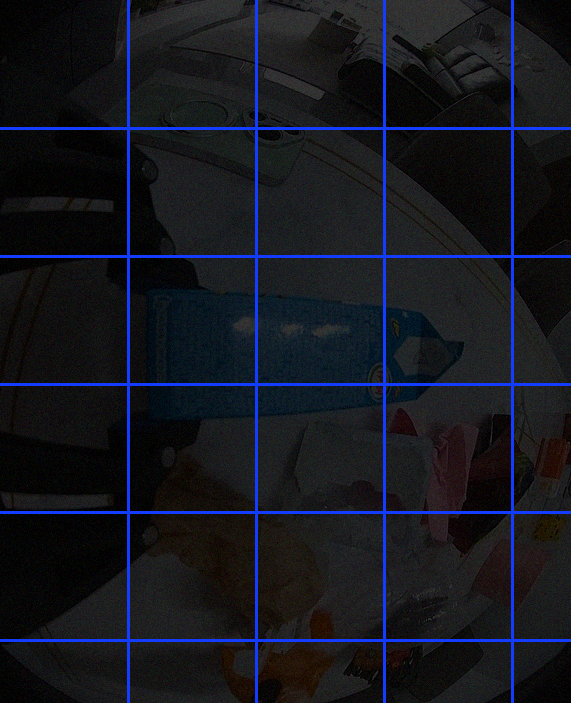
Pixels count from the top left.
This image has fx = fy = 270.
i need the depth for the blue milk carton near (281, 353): 8.5 cm
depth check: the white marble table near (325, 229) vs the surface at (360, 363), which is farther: The white marble table near (325, 229)
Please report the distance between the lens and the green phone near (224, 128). 13.9 cm
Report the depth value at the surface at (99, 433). 11.5 cm
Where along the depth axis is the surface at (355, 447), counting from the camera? 14.5 cm
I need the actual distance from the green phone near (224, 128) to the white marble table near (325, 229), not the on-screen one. 10.9 cm
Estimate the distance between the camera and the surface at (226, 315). 7.9 cm
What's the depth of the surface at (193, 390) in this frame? 7.7 cm
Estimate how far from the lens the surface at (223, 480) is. 13.8 cm
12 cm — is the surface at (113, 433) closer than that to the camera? Yep
